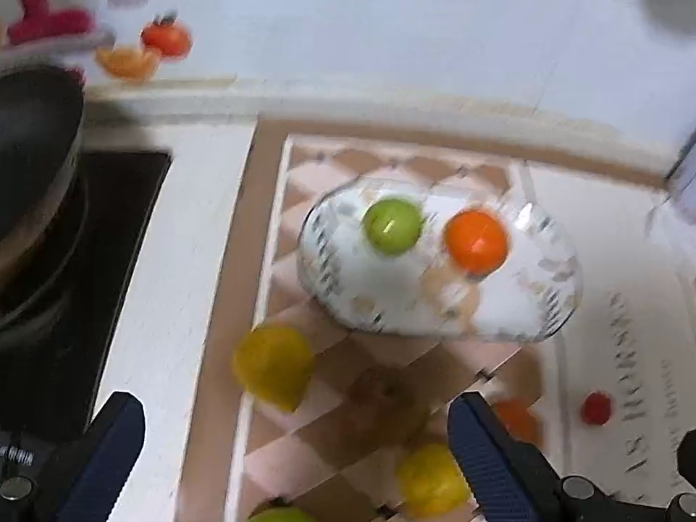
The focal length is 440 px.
Operator: If a cursor that belongs on the small green fruit at (392, 221) sat on the yellow lemon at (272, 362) instead, which way would it be off, right or left?
Robot: Left.
Operator: With x increasing toward the image's left edge, which of the yellow lemon or the small green fruit at (392, 221) has the smaller x?
Robot: The small green fruit.
